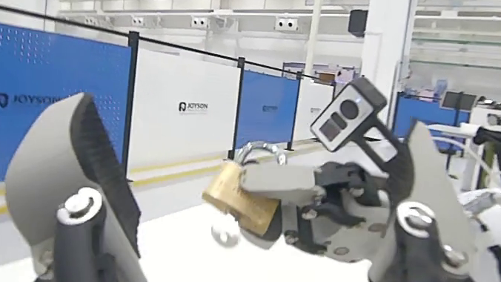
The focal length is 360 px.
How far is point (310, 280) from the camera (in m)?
0.577
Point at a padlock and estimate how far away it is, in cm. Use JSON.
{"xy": [253, 212], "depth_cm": 21.9}
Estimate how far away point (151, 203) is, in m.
2.416
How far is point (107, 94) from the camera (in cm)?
251.9
